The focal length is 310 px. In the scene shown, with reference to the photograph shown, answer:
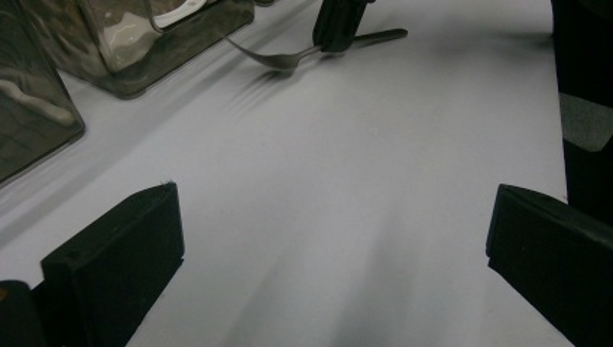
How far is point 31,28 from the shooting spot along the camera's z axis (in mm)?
138

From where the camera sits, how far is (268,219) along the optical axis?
0.156 metres

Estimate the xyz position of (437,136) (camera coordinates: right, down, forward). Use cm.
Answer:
(8.7, -2.5, 20.8)

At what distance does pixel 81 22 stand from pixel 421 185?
0.675ft

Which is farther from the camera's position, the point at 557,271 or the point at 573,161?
the point at 573,161

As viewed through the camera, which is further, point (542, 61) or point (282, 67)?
point (542, 61)

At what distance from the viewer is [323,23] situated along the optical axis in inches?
9.26

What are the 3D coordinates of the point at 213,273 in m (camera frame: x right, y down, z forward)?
(-0.041, 0.044, 0.136)

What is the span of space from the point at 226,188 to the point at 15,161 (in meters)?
0.102

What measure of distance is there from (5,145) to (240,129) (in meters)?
0.112

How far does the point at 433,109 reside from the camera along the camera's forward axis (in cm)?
22.7

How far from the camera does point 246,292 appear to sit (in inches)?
5.21

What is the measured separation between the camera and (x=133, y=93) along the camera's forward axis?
7.90 inches

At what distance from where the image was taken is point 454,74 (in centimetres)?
26.1

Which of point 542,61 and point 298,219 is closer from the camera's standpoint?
point 298,219

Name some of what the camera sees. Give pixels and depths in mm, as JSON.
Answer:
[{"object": "fork", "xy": [279, 60], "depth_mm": 236}]

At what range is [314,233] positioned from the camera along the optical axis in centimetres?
15.3

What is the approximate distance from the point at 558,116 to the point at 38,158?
1.124 feet
